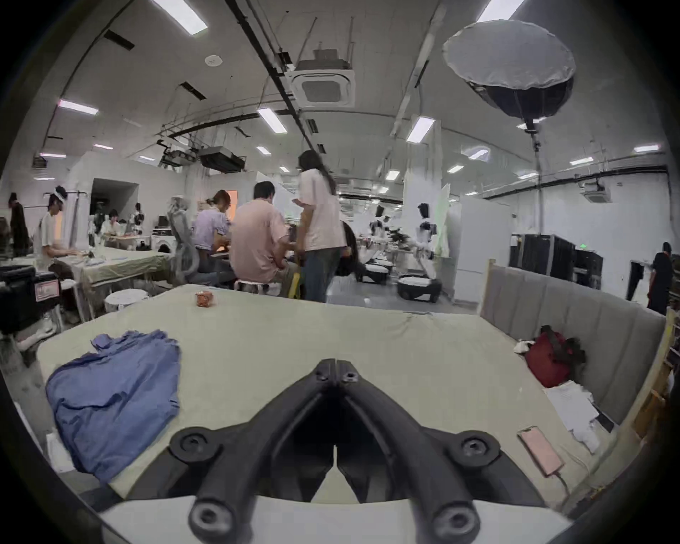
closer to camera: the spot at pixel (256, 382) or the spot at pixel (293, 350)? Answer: The spot at pixel (256, 382)
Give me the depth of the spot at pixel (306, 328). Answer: Roughly 75.2 centimeters
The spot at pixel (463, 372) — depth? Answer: Roughly 52.2 centimeters
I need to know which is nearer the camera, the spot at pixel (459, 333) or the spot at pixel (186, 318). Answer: The spot at pixel (186, 318)
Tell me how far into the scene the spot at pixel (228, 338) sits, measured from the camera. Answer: Roughly 60.1 centimeters
